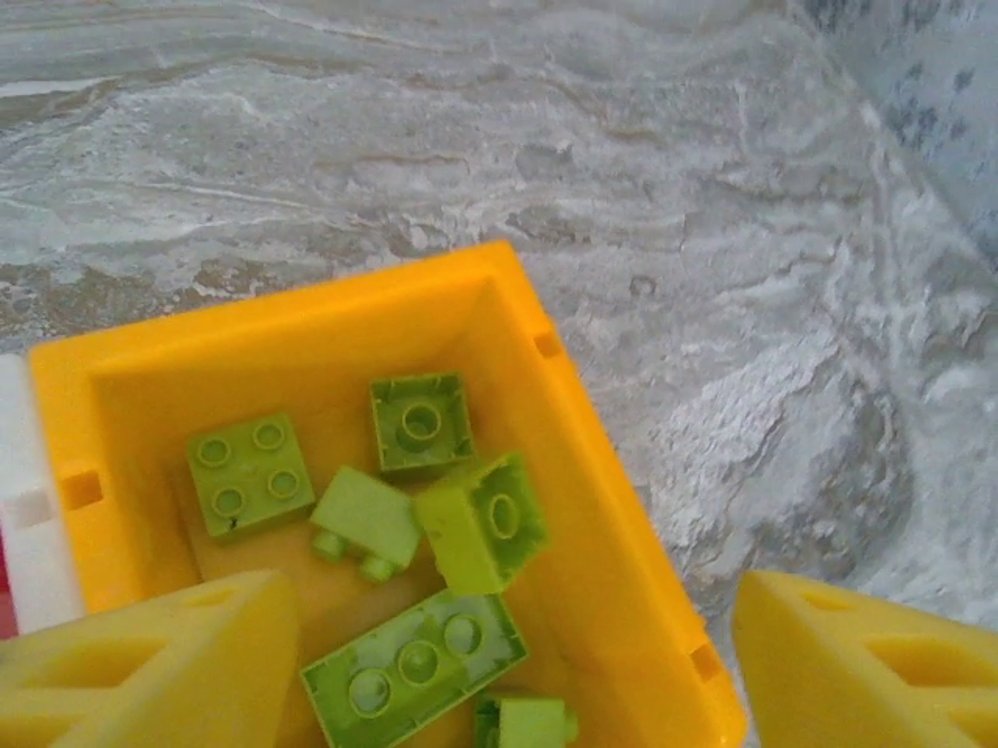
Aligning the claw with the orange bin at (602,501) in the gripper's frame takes 0.9in to the right and 1.0in down.
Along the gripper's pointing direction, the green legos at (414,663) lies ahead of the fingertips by 2.5in.
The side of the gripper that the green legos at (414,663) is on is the left.
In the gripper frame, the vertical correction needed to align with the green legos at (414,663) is 3.5in down.
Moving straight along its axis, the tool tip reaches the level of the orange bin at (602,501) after 2.3in.
